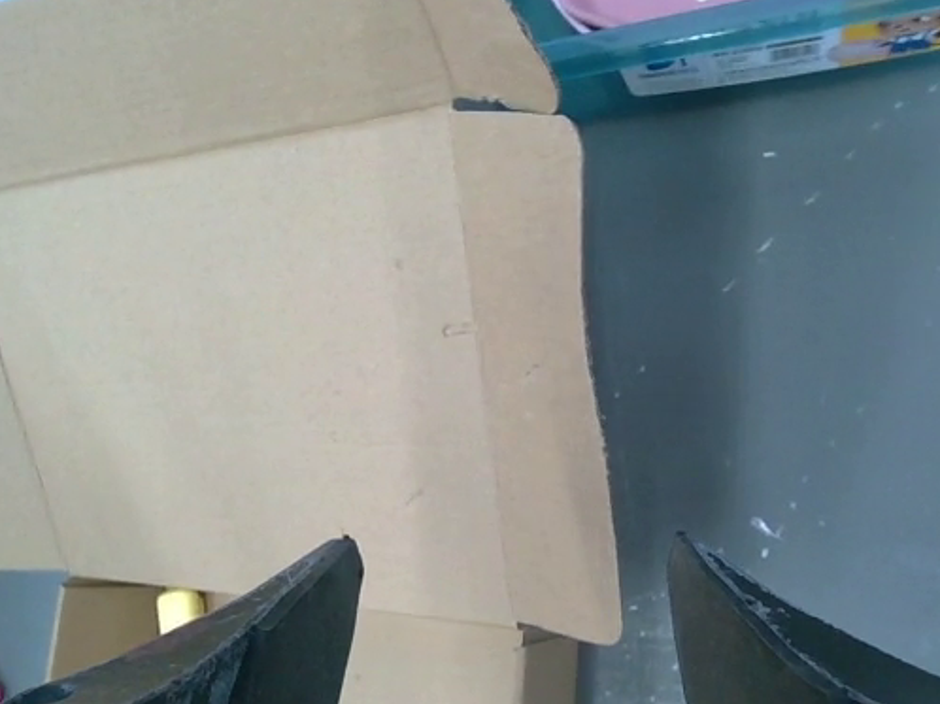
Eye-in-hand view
1. Could you estimate how far the paper box @ (257,301) is from the fingertips of the gripper (millimetres)? Digits only.
181
